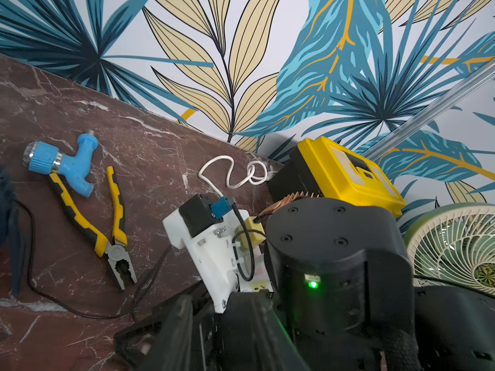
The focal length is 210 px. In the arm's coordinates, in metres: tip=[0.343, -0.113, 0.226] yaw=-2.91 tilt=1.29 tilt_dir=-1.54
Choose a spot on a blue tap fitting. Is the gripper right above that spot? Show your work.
Blue tap fitting: at (68, 164)
Spot straight below the gripper: (128, 347)
Offset right in the picture ≈ -0.124 m
Offset up in the picture ≈ 0.184 m
Picture right, in the arm's axes = (cos(yaw), sin(yaw)) = (cos(-2.91), sin(-2.91)) = (-0.973, -0.230)
Picture up, in the arm's axes = (-sin(yaw), cos(yaw)) = (0.230, -0.973)
Move = offset right × picture right + offset up × picture up = -0.124 × (-0.973, -0.230) + 0.184 × (0.230, -0.973) = (0.163, -0.151) m
Goal = tip + move = (0.343, -0.113) + (0.163, -0.151) = (0.506, -0.264) m
Distance to move = √(0.163² + (-0.151)²) = 0.222 m
Lined up (within 0.02 m)? 0.222 ≥ 0.02, so no
